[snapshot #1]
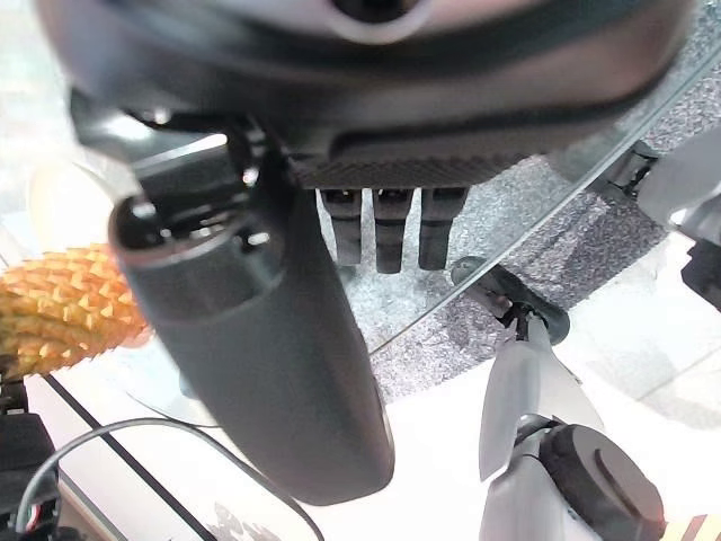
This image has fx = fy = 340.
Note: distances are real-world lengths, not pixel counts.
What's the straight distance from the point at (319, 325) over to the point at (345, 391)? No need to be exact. Around 21 millimetres.
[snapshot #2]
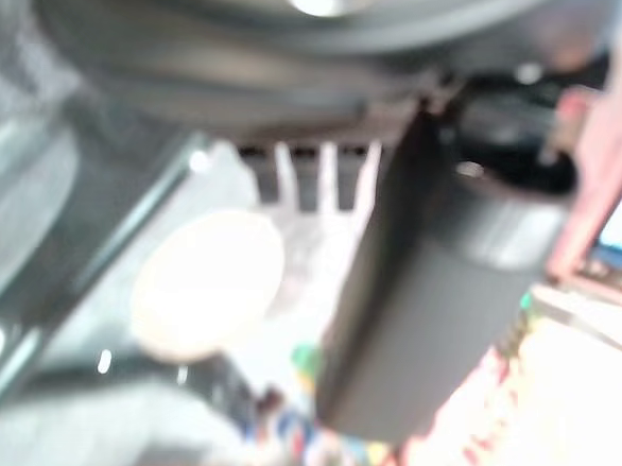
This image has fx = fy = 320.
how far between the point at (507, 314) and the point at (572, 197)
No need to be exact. Around 26 millimetres.
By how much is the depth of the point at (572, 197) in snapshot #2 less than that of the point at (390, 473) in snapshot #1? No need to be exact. 54 millimetres.
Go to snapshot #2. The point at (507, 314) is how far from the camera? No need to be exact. Around 65 millimetres.
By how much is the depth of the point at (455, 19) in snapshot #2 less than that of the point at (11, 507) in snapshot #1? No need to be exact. 146 millimetres.
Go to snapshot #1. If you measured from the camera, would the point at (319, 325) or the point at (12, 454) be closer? The point at (319, 325).
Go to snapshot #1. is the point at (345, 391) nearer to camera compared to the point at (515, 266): Yep.
